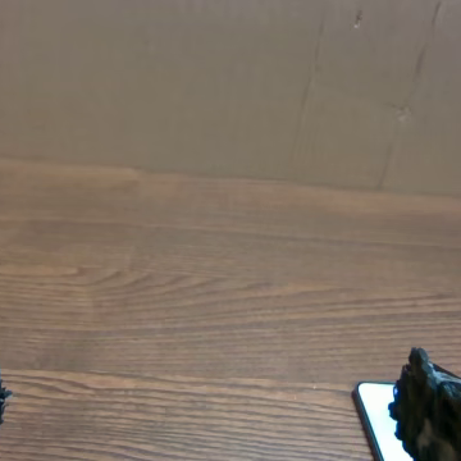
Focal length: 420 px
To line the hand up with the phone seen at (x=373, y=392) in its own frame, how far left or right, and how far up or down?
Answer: right by 0.121 metres, down by 0.164 metres
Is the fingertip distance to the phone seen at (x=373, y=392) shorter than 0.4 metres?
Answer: yes
